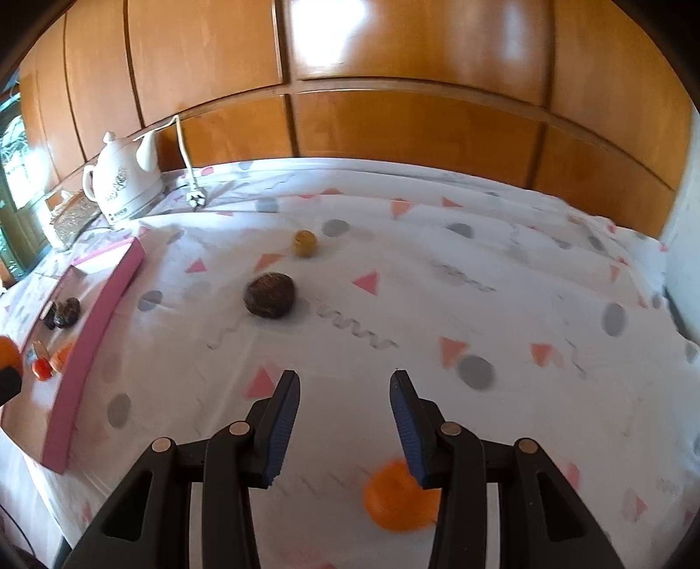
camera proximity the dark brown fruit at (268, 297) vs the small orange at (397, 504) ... the small orange
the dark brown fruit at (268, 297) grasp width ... 0.043 m
